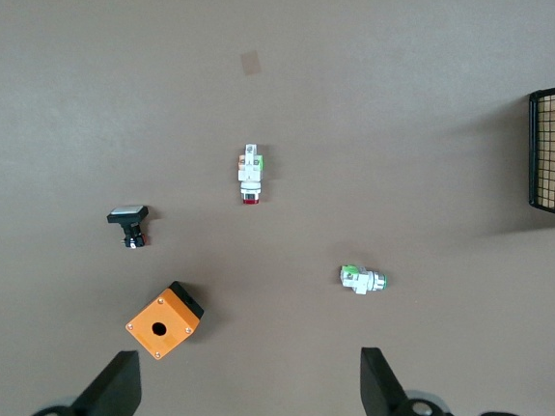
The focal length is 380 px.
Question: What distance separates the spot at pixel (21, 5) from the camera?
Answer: About 0.523 meters.

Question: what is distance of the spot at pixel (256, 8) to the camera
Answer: About 0.506 meters.

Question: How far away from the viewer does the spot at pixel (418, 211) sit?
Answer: About 0.544 meters.

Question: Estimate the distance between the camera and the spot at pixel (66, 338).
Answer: About 0.619 meters.

